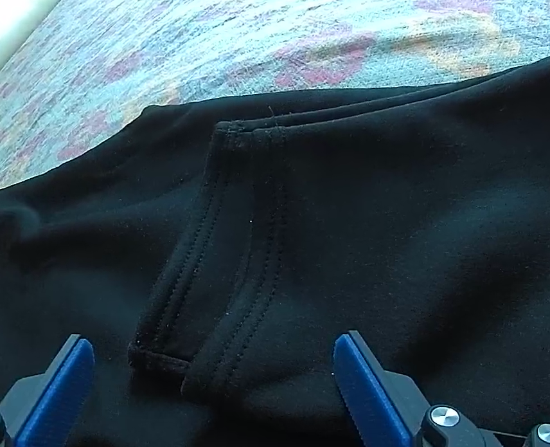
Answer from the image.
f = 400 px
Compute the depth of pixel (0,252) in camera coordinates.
24.6 cm
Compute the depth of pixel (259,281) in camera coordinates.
15.6 cm
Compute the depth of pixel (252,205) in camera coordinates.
17.8 cm
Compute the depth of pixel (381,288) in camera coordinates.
13.4 cm
